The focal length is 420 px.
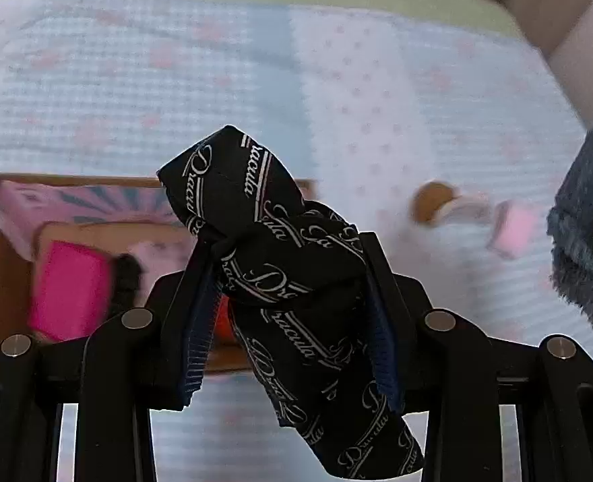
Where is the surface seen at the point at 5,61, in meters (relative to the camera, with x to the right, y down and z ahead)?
(-0.409, -0.223, 0.431)

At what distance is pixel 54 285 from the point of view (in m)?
0.35

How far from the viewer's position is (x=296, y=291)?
0.10 m

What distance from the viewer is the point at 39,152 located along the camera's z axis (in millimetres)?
405

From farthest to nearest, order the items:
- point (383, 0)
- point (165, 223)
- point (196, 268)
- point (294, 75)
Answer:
point (383, 0)
point (294, 75)
point (165, 223)
point (196, 268)

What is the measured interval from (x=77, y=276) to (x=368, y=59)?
48.2cm

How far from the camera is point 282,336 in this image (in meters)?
0.11

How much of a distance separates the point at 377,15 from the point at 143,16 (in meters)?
0.38

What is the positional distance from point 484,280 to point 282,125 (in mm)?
308

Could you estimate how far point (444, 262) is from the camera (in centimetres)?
45.5

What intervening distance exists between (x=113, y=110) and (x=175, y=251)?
192 mm

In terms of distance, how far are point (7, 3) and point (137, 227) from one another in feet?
1.52

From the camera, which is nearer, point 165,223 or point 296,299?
point 296,299

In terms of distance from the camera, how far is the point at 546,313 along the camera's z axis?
17.62 inches

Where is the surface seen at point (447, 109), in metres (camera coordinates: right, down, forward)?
(0.221, -0.182, 0.551)

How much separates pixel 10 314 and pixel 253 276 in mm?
338

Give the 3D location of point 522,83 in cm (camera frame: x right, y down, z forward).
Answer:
(40.8, -25.8, 61.9)

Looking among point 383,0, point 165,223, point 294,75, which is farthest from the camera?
point 383,0

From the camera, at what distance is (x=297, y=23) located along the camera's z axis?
21.96 inches

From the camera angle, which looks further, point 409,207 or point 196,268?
point 409,207

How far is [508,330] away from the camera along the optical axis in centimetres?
43.3

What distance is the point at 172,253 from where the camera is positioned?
16.23 inches

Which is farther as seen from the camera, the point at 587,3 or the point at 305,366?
the point at 587,3
